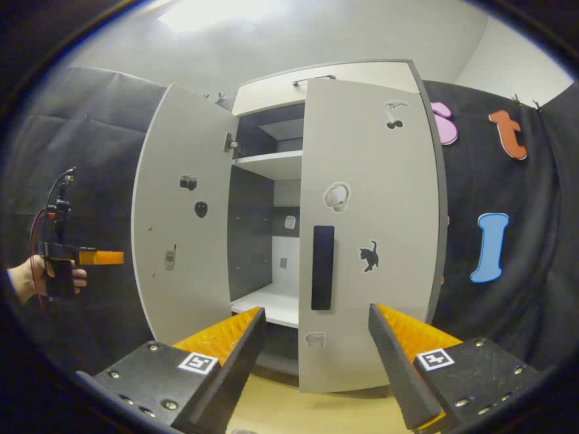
* **camera range to point (479,319):** 500mm
* **camera range to point (288,211):** 744mm
* **camera range to point (153,164):** 308mm
